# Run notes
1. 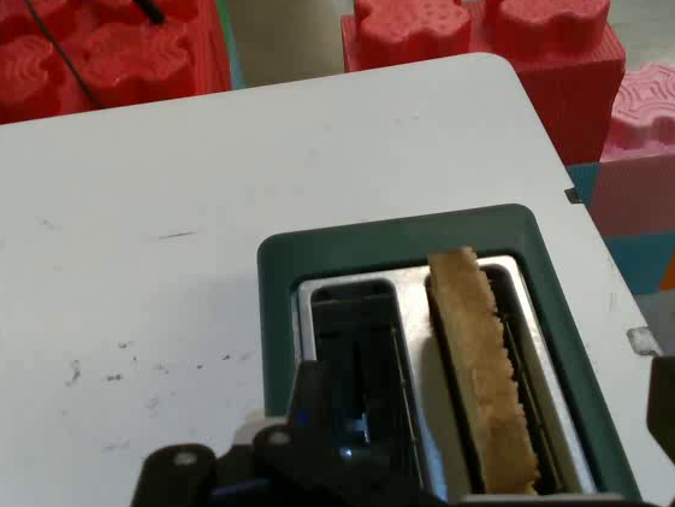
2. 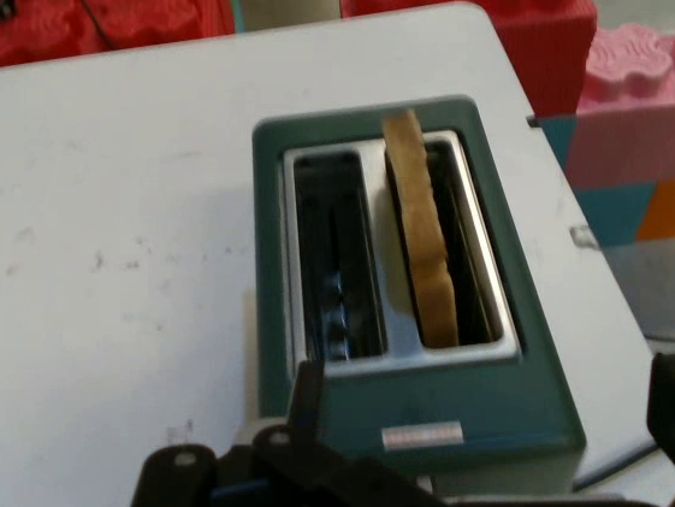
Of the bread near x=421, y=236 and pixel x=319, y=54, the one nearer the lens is the bread near x=421, y=236.
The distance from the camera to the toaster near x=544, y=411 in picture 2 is 282 millimeters.
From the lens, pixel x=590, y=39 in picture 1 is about 798 millimeters away.
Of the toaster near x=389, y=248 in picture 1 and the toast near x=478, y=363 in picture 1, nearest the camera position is the toast.
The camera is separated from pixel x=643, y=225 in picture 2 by 1208 millimeters.
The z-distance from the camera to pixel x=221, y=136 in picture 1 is 626 millimeters.
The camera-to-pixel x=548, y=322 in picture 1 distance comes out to 286 millimeters.
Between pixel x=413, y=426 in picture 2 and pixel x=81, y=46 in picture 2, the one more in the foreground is pixel x=413, y=426 in picture 2.
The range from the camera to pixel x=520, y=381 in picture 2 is 291 millimeters.
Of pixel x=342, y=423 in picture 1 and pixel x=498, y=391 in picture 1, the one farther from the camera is pixel x=342, y=423 in picture 1.
